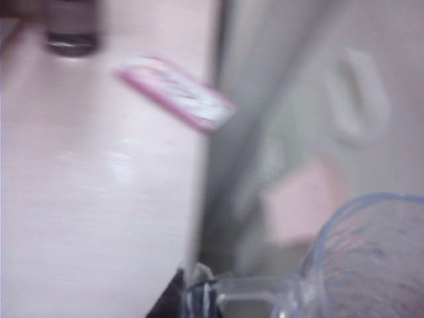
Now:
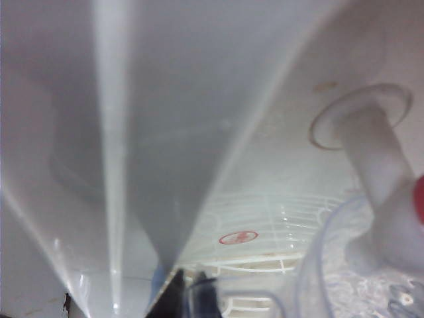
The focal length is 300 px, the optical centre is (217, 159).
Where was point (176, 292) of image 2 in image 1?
on the gripper
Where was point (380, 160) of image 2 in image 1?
out of view
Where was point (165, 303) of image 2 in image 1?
on the gripper
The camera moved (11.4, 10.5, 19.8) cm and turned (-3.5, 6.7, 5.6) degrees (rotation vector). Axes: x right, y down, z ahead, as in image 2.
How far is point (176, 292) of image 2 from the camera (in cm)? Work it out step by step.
Match in image 1: it moves with the camera, so can't triangulate
Depth ~ 8.4 cm
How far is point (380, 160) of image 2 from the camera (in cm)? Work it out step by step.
Match in image 1: out of view, so can't triangulate
Depth ~ 9.6 cm
